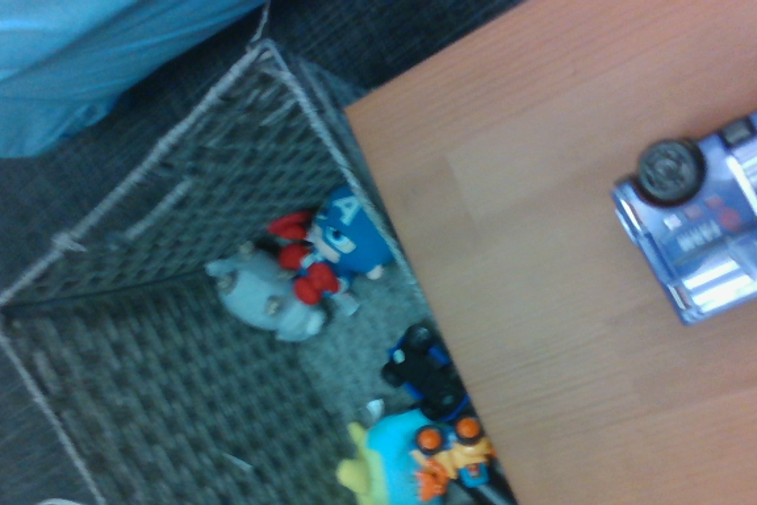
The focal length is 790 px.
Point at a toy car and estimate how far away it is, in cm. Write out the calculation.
Location: (689, 209)
Edges: (681, 140), (733, 306)
Apparent size = sqrt((733 - 681)**2 + (306 - 140)**2) = 174 px
Physical size ~ 5.6 cm
Distance from the camera = focal length * physical size / apparent size = 790 * 5.6 / 174 = 25.4 cm
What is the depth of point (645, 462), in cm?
32.3
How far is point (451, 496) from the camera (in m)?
0.838
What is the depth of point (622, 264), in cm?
31.5
